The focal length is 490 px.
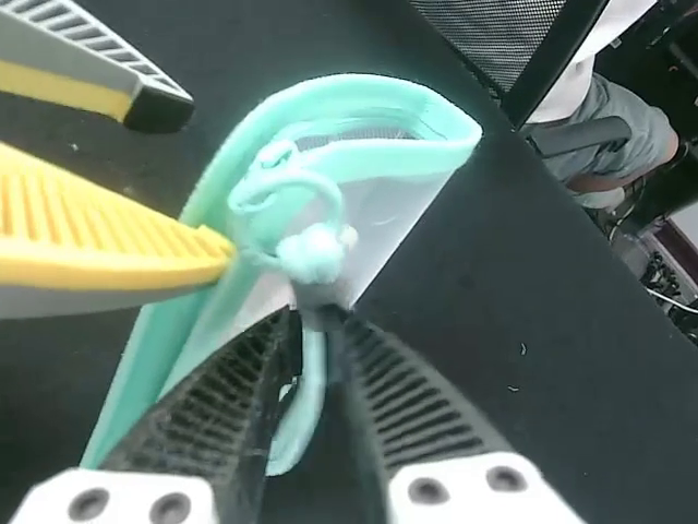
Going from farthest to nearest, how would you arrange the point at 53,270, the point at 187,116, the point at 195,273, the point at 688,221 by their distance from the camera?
the point at 688,221 > the point at 187,116 > the point at 195,273 > the point at 53,270

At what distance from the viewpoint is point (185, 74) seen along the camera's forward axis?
390 millimetres

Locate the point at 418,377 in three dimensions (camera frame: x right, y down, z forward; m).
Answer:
(0.015, 0.025, 0.100)

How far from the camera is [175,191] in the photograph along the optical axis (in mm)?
344

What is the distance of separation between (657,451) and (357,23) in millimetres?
455

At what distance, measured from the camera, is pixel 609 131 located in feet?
2.570

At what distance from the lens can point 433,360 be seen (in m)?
0.356

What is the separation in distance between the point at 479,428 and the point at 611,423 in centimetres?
36.4

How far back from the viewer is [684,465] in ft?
1.280

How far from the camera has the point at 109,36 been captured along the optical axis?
0.126 m

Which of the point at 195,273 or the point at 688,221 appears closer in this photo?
the point at 195,273

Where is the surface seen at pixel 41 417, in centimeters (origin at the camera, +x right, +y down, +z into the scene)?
(-16.0, 8.6, 26.3)

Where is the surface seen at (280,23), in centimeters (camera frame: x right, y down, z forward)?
(-5.6, -21.0, 45.0)

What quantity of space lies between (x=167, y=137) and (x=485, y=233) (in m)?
0.267

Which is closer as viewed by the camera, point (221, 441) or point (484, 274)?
point (221, 441)

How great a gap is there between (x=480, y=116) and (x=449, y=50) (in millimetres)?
84

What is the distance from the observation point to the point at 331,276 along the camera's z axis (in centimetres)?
12.3

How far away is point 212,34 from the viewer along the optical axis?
0.417m

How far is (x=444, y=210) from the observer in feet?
1.378

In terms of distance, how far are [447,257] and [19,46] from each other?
334 mm

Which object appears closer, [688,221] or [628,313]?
[628,313]

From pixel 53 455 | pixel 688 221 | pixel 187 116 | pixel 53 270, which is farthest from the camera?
pixel 688 221

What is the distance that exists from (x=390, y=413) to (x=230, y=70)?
0.377m
